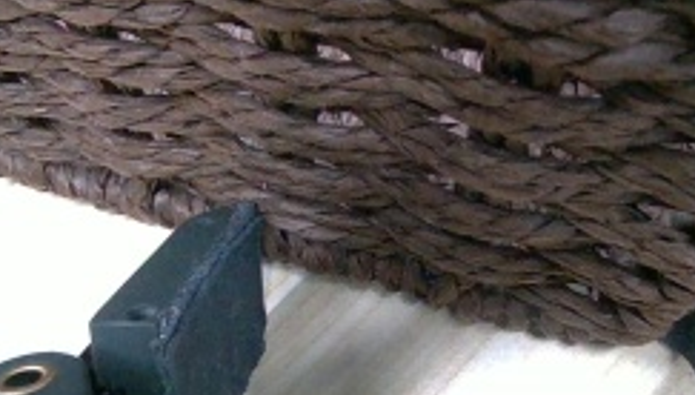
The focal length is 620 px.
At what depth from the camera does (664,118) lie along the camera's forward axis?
60 millimetres

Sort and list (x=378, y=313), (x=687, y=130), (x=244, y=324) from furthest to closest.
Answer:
(x=378, y=313) > (x=244, y=324) > (x=687, y=130)

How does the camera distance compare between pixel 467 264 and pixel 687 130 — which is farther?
pixel 467 264

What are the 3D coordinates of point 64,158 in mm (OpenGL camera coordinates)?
(-50, 7, -117)

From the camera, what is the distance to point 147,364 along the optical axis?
0.065 meters

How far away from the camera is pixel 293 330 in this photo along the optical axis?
10.4 centimetres

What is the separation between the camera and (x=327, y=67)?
82mm

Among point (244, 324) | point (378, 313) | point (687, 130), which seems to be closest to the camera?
point (687, 130)

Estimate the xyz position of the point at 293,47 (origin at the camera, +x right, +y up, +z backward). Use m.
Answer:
(-0.007, 0.020, -0.084)

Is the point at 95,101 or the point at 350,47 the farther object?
the point at 95,101

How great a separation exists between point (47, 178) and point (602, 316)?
10.1cm

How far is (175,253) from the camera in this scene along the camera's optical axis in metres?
0.079

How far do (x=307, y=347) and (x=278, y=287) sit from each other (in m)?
0.011

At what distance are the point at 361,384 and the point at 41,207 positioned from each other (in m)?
0.072

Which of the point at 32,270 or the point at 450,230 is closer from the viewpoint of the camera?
the point at 450,230

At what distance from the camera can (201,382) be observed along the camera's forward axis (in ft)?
0.238

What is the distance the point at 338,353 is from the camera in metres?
0.106

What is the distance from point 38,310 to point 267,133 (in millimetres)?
46

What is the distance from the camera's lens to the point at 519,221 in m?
0.088

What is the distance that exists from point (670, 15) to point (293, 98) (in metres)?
0.049

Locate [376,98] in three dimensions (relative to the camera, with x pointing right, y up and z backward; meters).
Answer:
(0.004, 0.013, -0.083)

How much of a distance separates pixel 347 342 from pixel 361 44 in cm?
5.3

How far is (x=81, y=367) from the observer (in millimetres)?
65
